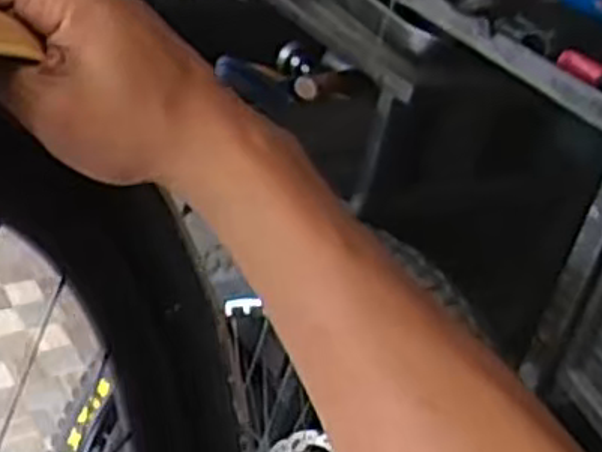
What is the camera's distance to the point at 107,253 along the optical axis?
506 millimetres

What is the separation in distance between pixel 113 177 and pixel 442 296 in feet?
2.058

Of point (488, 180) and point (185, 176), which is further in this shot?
point (488, 180)

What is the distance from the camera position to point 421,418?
13.52 inches

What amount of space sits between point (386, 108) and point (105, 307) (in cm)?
61.2

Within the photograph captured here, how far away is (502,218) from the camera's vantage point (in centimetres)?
134.2

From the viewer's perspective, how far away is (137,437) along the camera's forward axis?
582 mm

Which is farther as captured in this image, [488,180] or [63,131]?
[488,180]

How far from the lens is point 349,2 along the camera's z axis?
1.192 m

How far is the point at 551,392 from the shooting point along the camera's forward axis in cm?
94.2

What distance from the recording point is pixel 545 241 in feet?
4.331

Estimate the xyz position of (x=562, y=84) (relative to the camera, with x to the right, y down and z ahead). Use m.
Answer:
(0.217, -0.120, 0.846)

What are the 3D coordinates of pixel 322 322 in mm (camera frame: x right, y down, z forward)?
(7, 36, 359)

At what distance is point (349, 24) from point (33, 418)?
0.838m

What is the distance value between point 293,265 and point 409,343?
0.165 ft

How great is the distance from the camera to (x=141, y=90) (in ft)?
1.149

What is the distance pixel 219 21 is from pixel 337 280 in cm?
105.2

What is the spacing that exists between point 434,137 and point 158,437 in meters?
0.819

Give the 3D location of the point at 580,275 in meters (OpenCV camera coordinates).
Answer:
(0.244, 0.044, 0.898)

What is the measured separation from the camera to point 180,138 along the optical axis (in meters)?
0.359
